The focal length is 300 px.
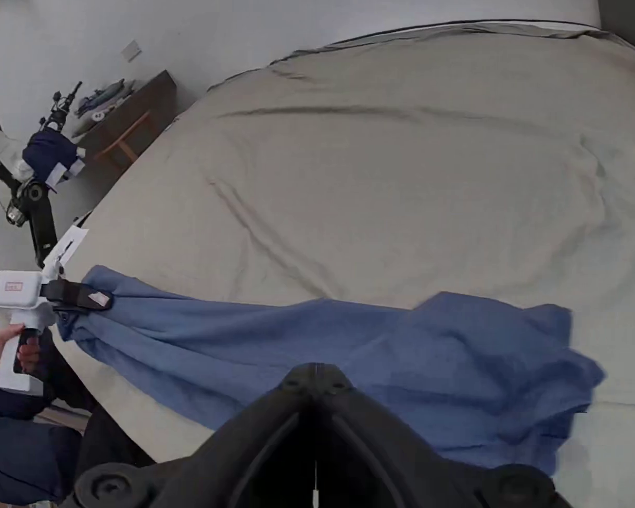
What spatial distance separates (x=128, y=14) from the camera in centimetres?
113.1

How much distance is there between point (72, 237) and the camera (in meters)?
0.92

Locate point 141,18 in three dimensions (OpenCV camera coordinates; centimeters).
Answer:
(-103.3, -136.8, 116.0)

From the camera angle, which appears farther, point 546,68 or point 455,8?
point 455,8

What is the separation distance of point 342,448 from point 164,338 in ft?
1.05

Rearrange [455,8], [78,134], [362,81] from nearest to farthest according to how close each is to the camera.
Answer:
[362,81], [455,8], [78,134]

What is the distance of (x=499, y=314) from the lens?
0.725ft

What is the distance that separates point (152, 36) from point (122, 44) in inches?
11.98

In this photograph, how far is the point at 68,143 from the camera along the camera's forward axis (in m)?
1.06

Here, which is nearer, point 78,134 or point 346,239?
point 346,239

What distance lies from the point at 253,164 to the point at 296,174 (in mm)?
142

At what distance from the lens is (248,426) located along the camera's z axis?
7.1 centimetres

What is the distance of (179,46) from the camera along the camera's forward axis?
4.276 feet

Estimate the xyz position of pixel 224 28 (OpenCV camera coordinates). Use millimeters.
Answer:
(-475, -1148, 1180)

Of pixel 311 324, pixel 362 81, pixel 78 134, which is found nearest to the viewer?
pixel 311 324

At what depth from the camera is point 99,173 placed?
148.4 cm

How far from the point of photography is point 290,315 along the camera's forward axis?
0.30 metres

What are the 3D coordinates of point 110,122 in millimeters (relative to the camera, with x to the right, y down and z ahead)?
(-1099, -690, 1220)

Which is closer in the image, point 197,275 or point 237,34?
point 197,275

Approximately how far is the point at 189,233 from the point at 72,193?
73.78 inches

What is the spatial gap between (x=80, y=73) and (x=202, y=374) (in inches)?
105.51

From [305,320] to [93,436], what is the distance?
40.4 cm

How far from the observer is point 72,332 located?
35.9 centimetres
